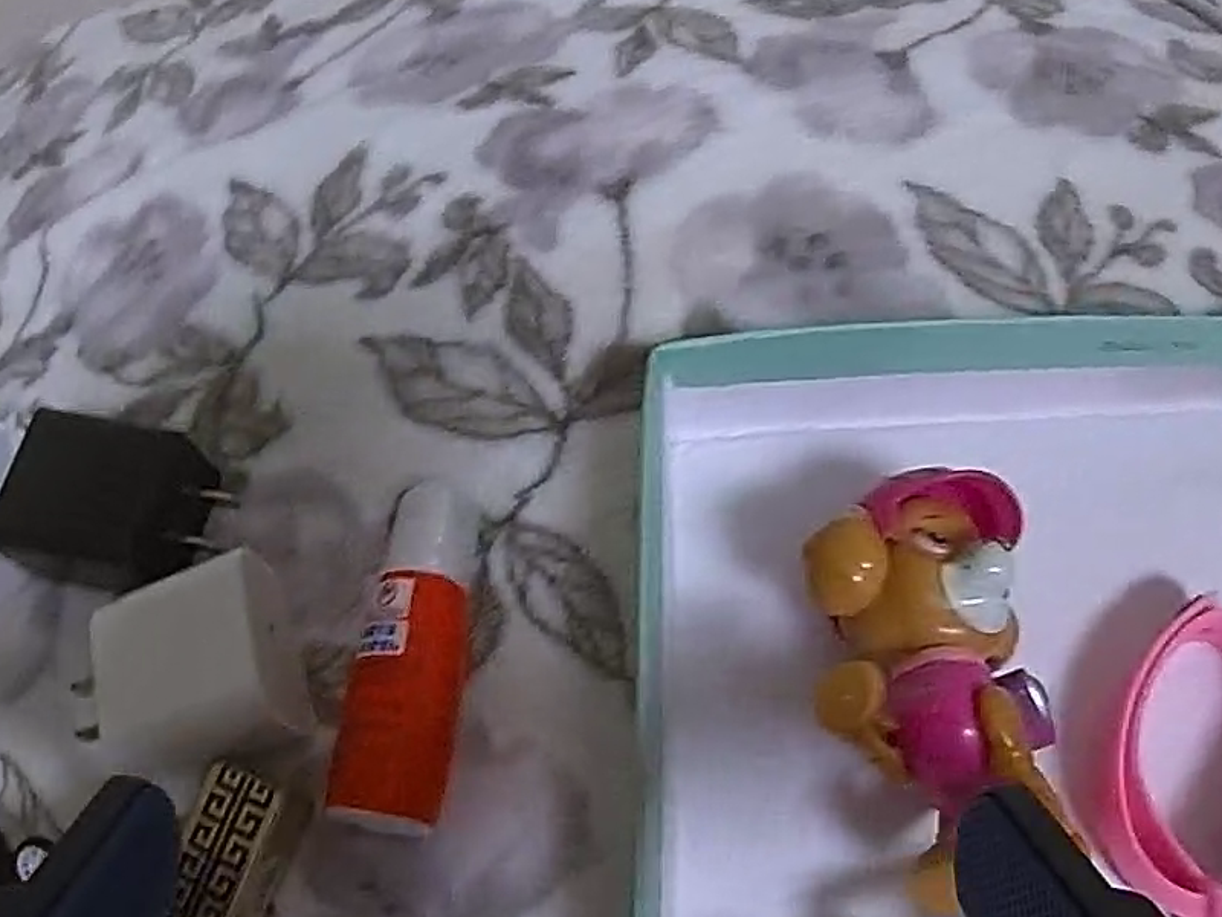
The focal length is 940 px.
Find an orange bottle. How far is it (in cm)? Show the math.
Pixel: (397, 664)
Opposite edges: (358, 648), (472, 671)
Apparent size = sqrt((472 - 358)**2 + (671 - 648)**2) = 116 px
Actual size ~ 2.4 cm
Depth = focal length * actual size / apparent size = 940 * 2.4 / 116 = 19.4 cm
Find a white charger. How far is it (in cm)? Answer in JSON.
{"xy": [182, 664], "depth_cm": 18.6}
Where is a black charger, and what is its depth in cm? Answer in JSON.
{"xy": [100, 494], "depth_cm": 21.2}
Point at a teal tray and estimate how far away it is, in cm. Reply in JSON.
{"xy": [1063, 336], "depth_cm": 18.0}
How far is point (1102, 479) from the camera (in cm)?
18.7
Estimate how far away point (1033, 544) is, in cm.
18.5
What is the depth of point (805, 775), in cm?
17.5
